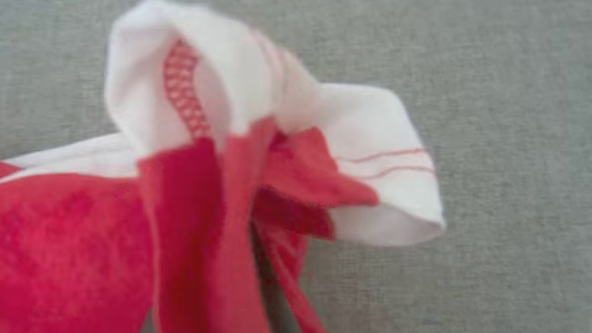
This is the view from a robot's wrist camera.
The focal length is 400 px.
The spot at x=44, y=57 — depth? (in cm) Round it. 16
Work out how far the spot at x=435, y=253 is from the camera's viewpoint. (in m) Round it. 0.13
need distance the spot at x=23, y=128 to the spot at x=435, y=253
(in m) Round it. 0.16
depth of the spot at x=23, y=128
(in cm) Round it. 15
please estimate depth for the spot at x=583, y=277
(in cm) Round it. 13
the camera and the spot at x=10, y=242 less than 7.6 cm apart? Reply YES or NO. NO
